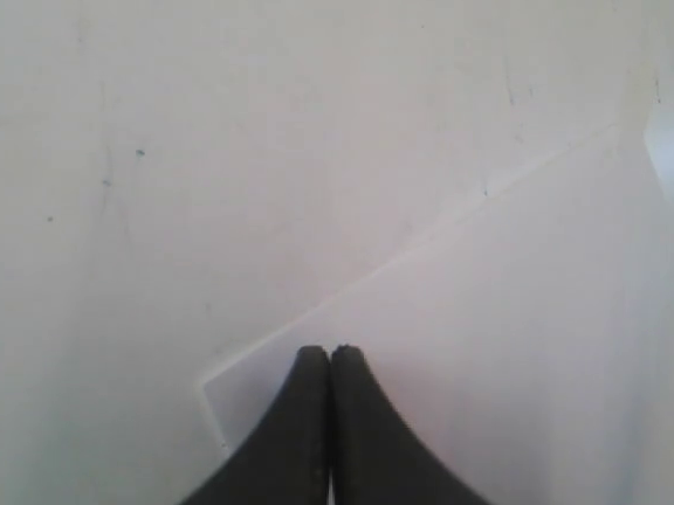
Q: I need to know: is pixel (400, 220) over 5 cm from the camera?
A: yes
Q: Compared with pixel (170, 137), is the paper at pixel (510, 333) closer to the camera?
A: no
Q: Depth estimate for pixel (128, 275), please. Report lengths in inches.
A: 3.7
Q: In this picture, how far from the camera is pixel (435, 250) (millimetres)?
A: 138
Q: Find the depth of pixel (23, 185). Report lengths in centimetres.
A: 8.5
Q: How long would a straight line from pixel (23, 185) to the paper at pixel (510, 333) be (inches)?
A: 4.8
